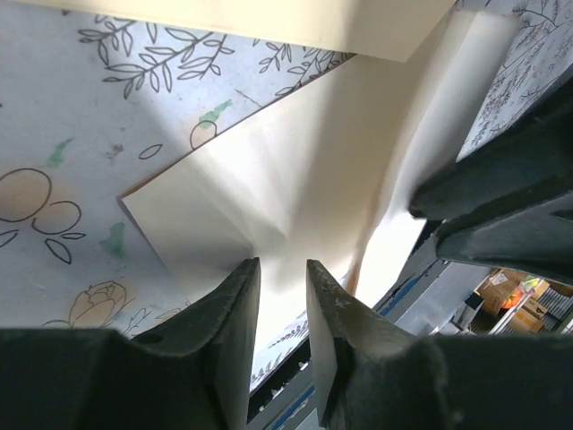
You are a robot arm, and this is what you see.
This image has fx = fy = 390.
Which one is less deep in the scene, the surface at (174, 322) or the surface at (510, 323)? The surface at (174, 322).
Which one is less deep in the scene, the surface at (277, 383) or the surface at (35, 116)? The surface at (35, 116).
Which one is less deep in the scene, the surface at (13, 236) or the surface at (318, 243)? The surface at (13, 236).
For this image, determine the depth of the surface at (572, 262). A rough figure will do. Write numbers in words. Thirteen centimetres.
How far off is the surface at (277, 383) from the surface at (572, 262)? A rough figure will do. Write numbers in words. Twenty-one centimetres.
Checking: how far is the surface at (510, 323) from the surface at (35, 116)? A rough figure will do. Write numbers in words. Three hundred ninety-eight centimetres.
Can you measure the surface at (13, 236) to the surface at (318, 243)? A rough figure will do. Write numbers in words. Twelve centimetres.
